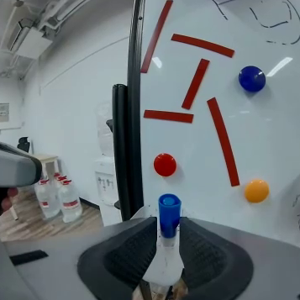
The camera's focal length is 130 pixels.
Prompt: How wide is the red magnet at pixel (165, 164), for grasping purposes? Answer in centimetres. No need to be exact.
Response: ~3 cm

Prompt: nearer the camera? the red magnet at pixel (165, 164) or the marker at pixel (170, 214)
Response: The marker

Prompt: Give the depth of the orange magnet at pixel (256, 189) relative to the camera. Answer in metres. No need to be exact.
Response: ~0.13 m

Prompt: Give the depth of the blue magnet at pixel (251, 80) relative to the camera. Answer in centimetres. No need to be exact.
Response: ~11 cm

